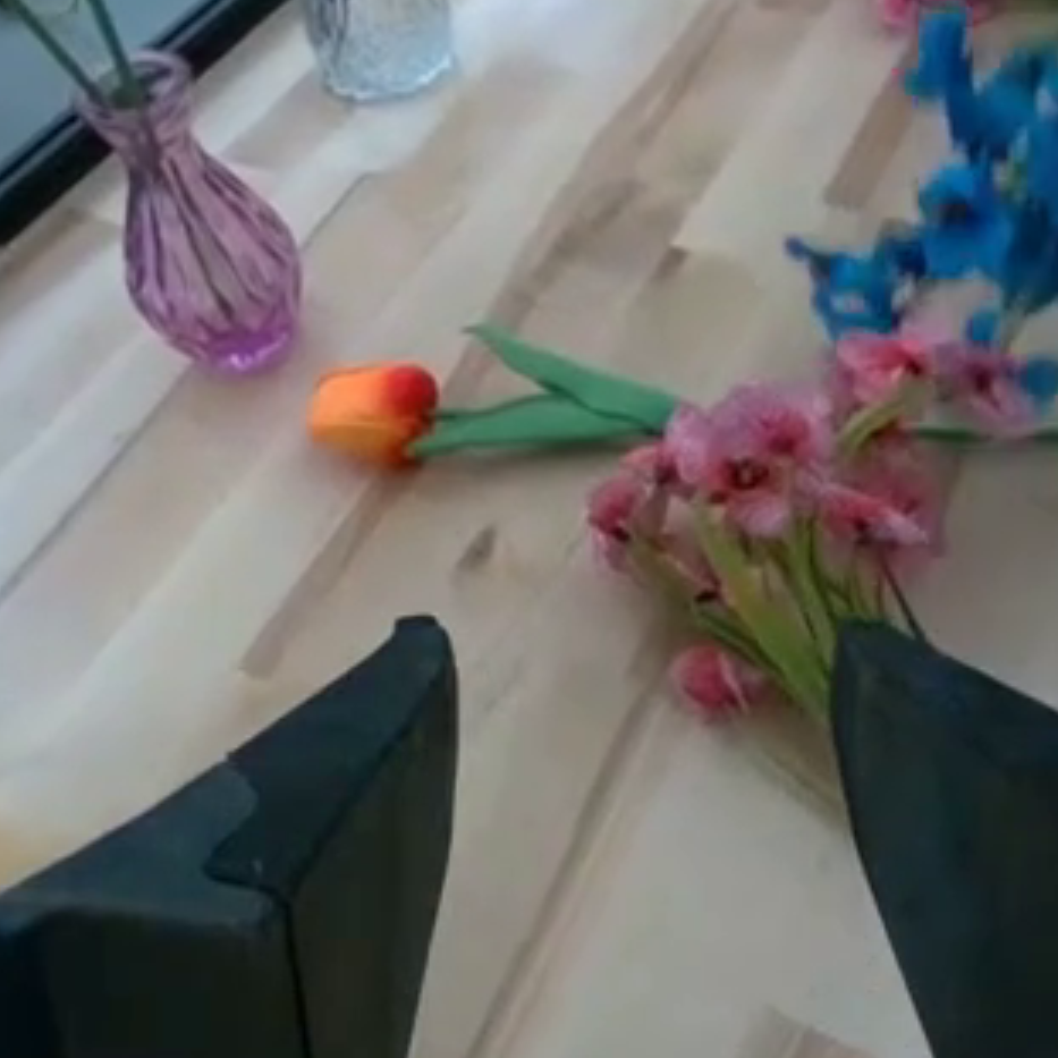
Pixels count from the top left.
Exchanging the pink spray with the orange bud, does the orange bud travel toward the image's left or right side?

Right

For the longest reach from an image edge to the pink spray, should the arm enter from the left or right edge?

Left

